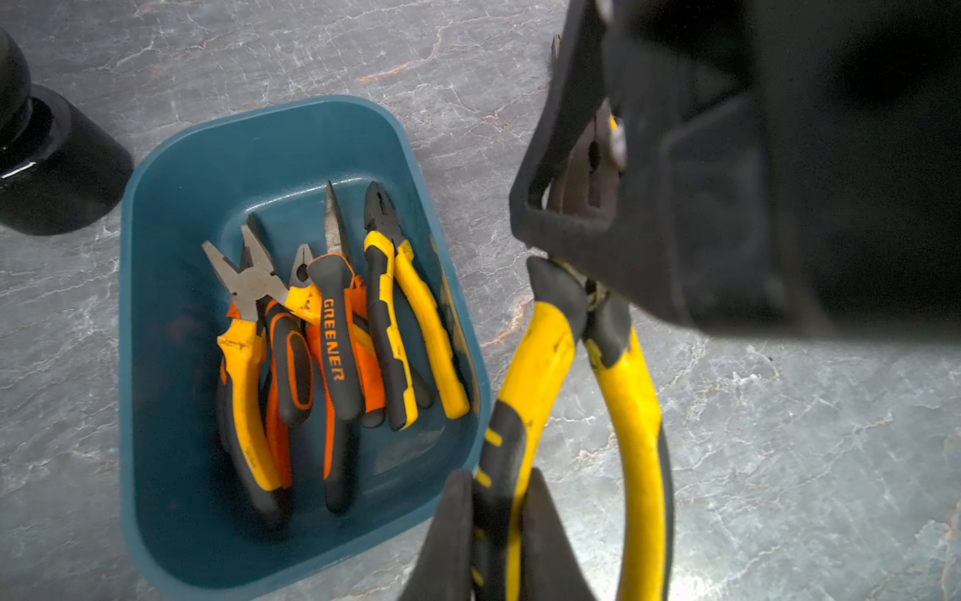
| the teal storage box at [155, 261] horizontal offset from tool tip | Left 18.8 cm. |
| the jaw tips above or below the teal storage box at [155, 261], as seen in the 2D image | Below. |
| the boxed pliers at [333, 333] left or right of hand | Left. |
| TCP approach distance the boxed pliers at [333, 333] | 8.9 cm. |
